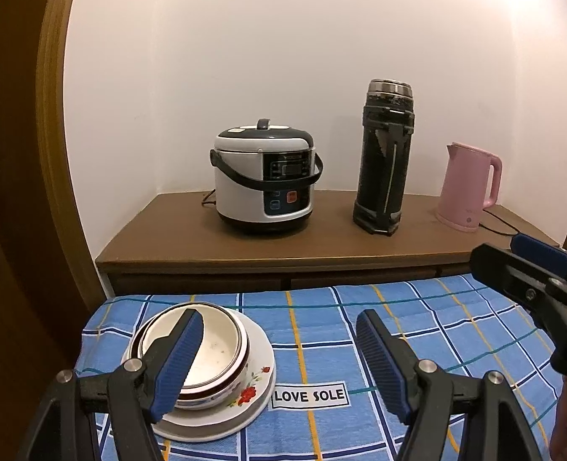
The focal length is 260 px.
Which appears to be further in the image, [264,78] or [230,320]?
[264,78]

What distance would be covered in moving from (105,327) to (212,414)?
9.64 inches

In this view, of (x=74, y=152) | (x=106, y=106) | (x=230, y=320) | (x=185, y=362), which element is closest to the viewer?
(x=185, y=362)

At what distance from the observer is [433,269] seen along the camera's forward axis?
49.9 cm

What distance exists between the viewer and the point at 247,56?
62.3 centimetres

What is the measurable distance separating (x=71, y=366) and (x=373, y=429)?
0.708 meters

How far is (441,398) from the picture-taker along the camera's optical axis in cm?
5.4

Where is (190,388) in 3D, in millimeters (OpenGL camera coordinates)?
(-82, -138, -185)

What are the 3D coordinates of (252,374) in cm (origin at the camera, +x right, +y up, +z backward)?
(-3.4, -15.9, -25.2)

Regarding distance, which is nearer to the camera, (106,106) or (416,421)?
(416,421)

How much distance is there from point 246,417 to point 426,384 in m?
0.224

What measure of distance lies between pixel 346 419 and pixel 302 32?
0.885 meters

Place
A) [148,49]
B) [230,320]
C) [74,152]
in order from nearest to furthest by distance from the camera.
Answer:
[230,320] < [74,152] < [148,49]

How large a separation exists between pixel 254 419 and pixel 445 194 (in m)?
0.701

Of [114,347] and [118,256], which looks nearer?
[114,347]

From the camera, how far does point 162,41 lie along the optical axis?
0.561 metres

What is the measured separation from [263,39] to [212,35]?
0.152m

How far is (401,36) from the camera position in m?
0.609

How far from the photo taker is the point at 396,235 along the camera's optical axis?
545mm

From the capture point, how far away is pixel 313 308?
0.392 meters

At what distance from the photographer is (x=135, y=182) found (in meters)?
0.590

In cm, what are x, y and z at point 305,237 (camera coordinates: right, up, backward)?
(4.5, -1.3, -52.0)

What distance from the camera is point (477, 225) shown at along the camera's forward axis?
23.08 inches
